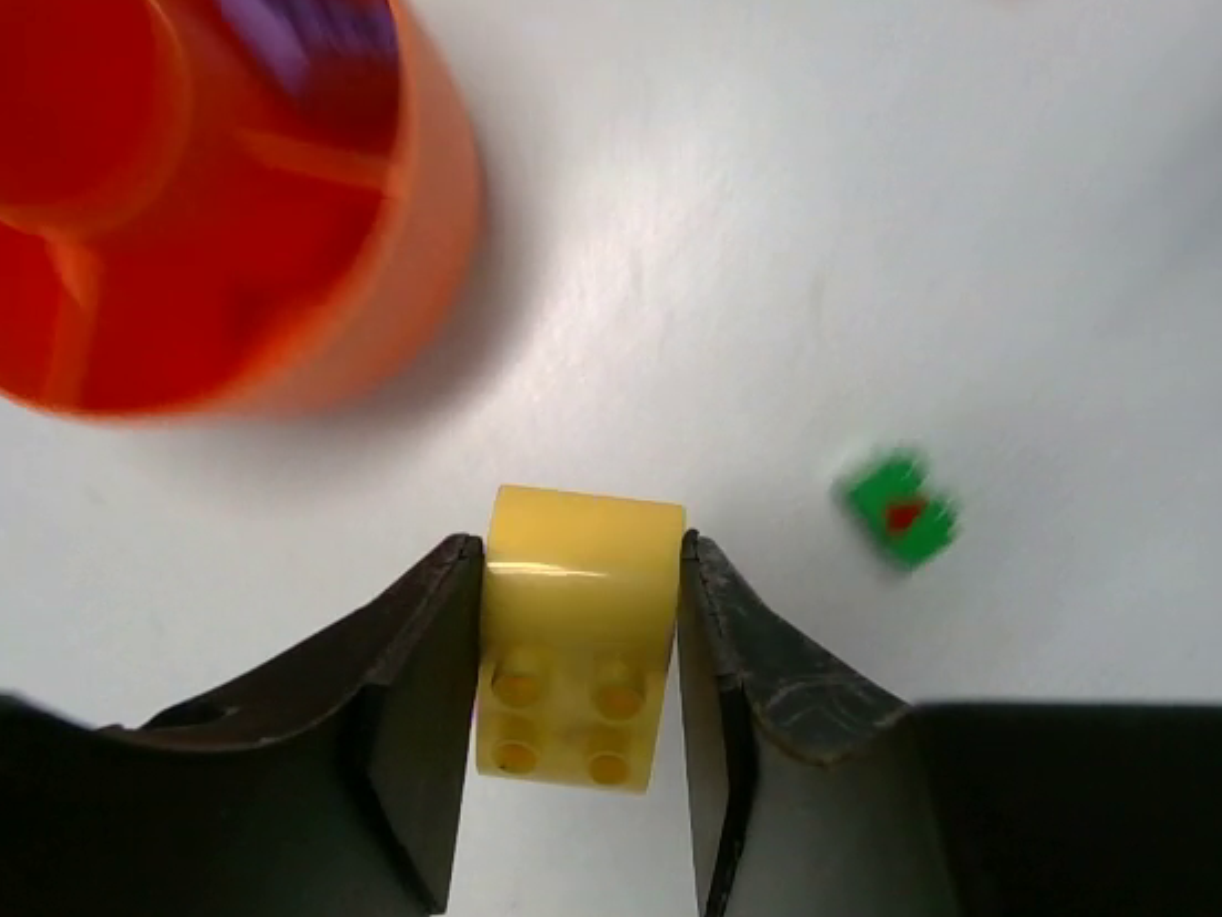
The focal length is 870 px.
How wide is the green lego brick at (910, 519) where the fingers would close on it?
2.4 cm
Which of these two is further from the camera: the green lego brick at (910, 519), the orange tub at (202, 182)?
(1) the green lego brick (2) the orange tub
1
